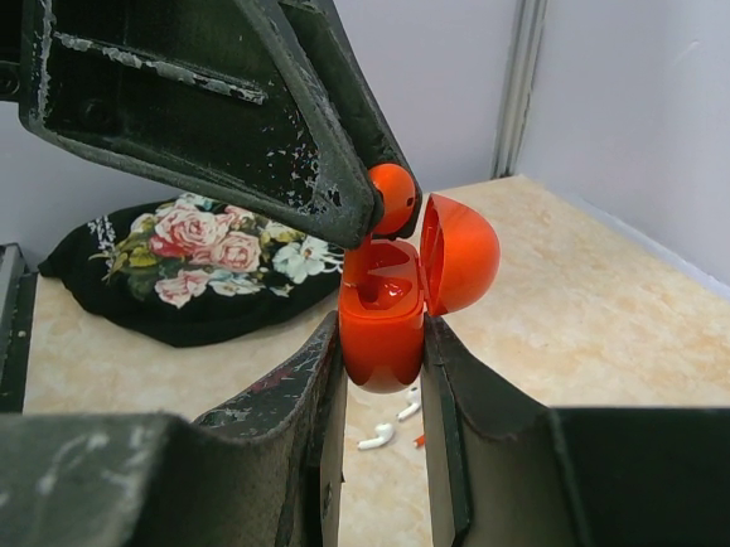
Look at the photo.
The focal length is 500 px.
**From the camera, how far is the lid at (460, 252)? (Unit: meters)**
0.114 meters

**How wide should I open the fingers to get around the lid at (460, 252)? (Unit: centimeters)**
2.0 centimeters

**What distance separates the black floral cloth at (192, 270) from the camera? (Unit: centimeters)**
50.6 centimeters

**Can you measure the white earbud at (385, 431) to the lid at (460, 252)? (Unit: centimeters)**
31.8 centimeters

